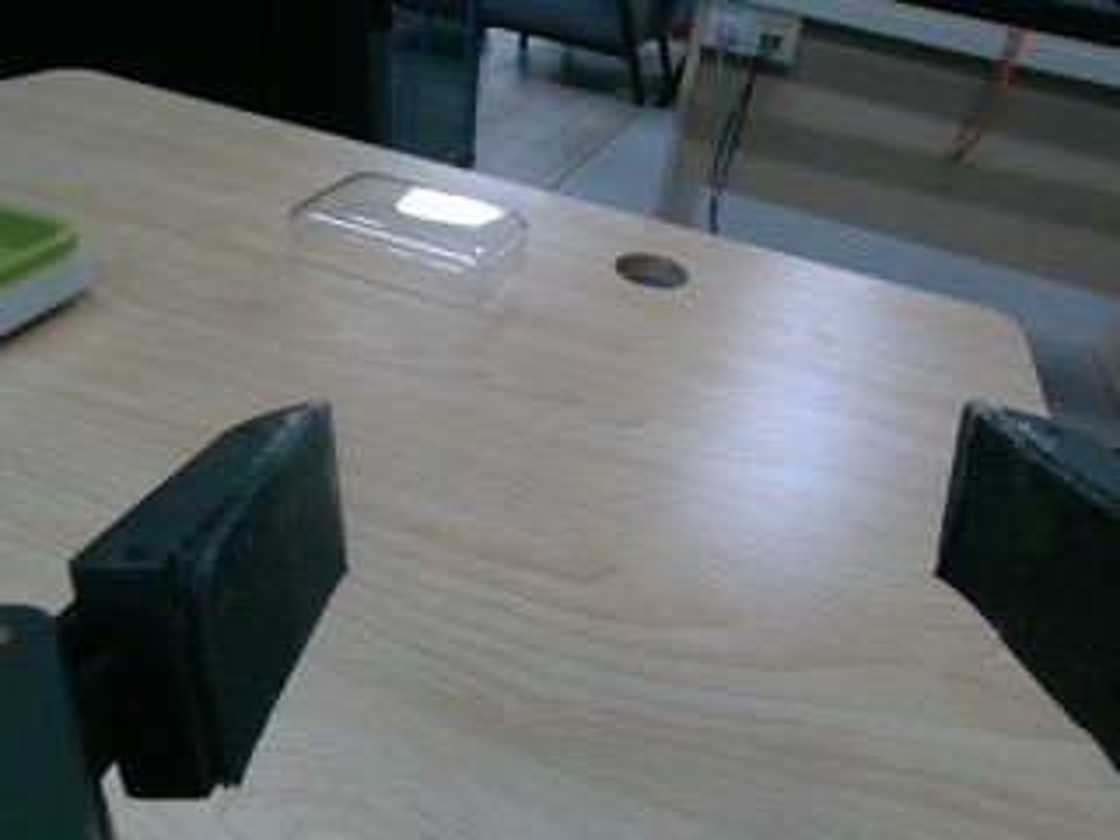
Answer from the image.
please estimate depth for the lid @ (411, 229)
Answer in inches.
About 17.4 in
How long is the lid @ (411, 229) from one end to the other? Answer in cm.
About 13.2 cm
